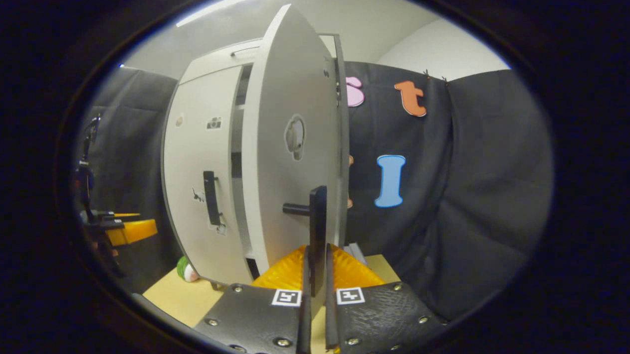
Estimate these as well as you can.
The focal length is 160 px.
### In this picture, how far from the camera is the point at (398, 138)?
27.3in

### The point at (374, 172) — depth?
28.4in

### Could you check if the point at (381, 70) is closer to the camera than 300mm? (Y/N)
N

